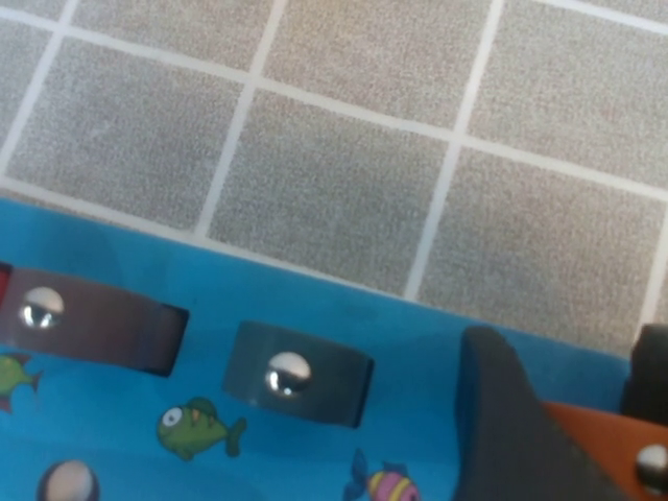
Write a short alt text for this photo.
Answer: A blue board with cartoon fish and dark pieces with shiny round knobs lies on a grey surface with a white grid.
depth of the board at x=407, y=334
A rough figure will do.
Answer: about 13 cm
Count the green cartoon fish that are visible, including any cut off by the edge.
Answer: There are two green cartoon fish.
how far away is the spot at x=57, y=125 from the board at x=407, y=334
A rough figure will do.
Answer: about 9 cm
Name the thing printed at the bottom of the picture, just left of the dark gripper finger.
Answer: A pink and yellow striped cartoon fish
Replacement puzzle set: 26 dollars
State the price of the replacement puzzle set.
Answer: 26 dollars
